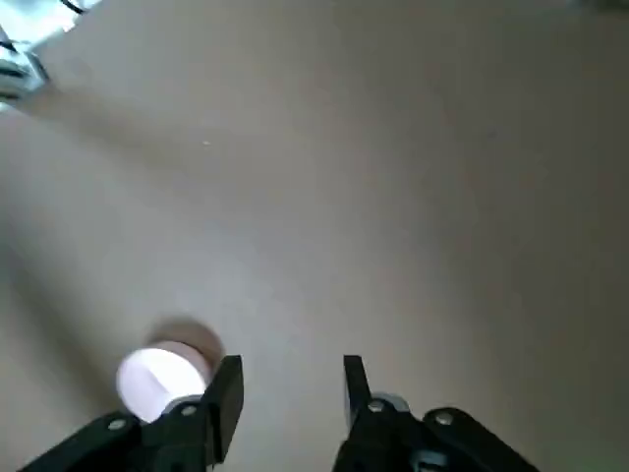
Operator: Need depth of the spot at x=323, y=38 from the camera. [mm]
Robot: 425 mm.
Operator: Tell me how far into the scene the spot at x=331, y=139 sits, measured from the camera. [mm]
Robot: 451 mm.
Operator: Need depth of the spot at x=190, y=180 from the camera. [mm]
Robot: 480 mm.
